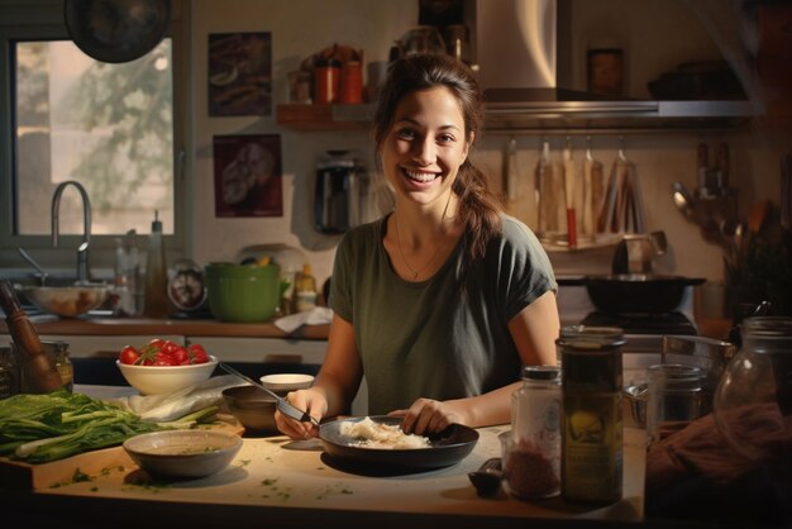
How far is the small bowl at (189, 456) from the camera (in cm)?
145.0
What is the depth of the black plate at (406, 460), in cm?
147.5
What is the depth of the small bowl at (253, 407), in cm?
173.6
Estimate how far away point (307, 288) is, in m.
3.97
